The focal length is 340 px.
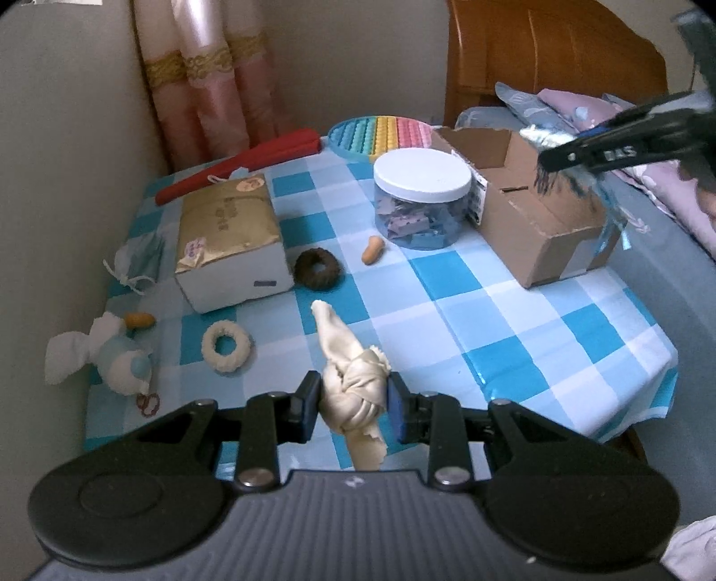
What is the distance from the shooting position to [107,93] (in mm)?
304

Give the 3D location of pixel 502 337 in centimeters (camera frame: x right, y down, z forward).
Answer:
(11.7, 3.1, 24.7)

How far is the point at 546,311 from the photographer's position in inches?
10.32

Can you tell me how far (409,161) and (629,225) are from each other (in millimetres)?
595

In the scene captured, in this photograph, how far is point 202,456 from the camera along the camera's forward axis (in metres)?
0.066

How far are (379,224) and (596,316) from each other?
0.774 ft

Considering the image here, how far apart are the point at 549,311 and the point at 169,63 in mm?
705

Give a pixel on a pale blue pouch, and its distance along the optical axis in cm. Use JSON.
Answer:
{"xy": [139, 263], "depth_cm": 29.3}

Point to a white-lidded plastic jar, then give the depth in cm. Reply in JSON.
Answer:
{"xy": [423, 197], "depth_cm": 27.4}

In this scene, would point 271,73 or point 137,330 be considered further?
point 271,73

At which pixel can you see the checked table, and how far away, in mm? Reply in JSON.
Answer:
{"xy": [514, 326], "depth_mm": 254}

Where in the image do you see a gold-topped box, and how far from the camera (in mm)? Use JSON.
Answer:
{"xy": [228, 242], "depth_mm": 248}

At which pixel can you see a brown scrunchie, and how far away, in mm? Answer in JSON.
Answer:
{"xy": [317, 269], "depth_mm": 305}

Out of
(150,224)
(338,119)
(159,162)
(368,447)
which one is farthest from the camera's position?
(338,119)

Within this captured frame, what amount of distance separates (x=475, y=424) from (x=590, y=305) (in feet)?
0.849

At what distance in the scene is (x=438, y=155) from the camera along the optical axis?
0.317m

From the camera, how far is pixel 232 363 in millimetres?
234

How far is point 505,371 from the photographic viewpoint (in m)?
0.227

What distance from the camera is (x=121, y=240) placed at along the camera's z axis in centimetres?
35.6

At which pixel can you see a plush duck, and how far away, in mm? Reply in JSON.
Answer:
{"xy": [114, 353], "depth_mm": 202}

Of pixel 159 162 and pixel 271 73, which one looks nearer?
pixel 159 162

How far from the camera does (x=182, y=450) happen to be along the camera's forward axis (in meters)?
0.062

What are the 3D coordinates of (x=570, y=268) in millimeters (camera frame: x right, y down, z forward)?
(209, -30, 274)
